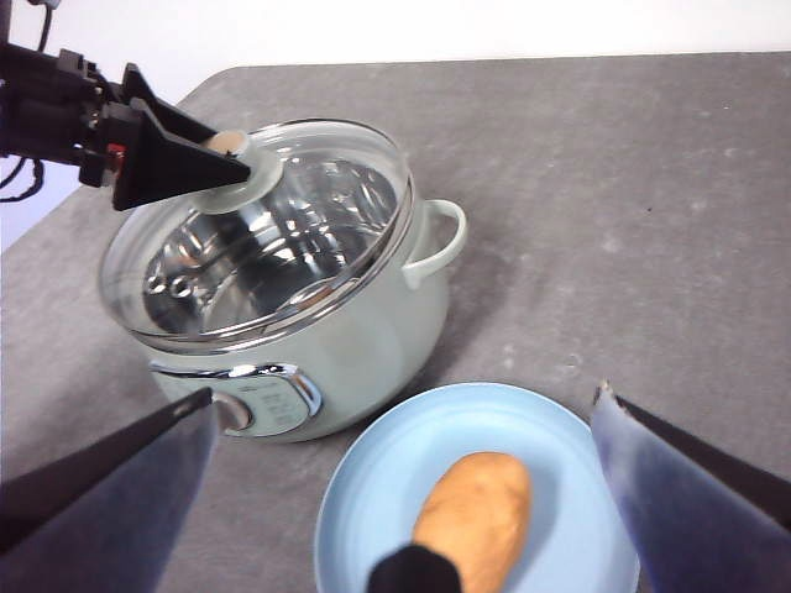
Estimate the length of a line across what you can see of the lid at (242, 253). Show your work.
Real size ≈ 23.2 cm
Edge pixels: (140, 339), (384, 136)
Size in pixels = √((384 - 140)² + (339 - 136)²) = 317 px
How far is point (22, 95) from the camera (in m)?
0.317
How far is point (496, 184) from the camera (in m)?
0.602
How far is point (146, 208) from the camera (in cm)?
44.6
